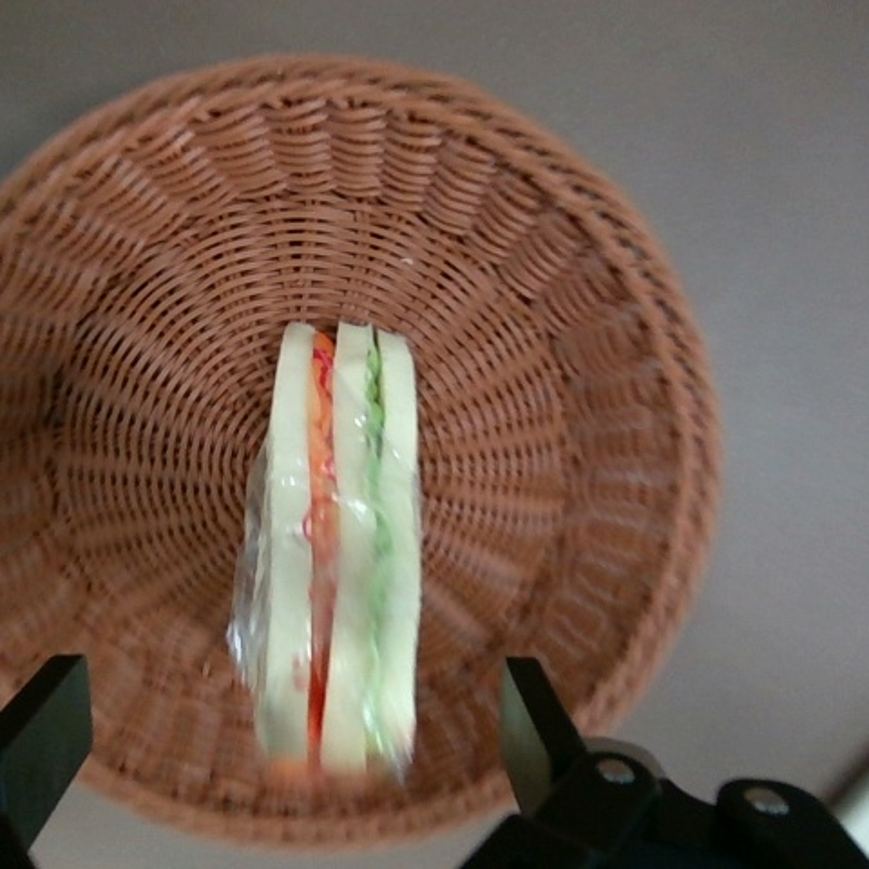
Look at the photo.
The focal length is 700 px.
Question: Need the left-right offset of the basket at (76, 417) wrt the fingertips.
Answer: Left 10.0 centimetres

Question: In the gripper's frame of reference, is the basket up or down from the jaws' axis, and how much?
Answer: Up 4.2 centimetres

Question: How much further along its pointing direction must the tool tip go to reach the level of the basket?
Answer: Approx. 13.3 centimetres

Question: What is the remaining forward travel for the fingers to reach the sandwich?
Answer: Approx. 6.3 centimetres

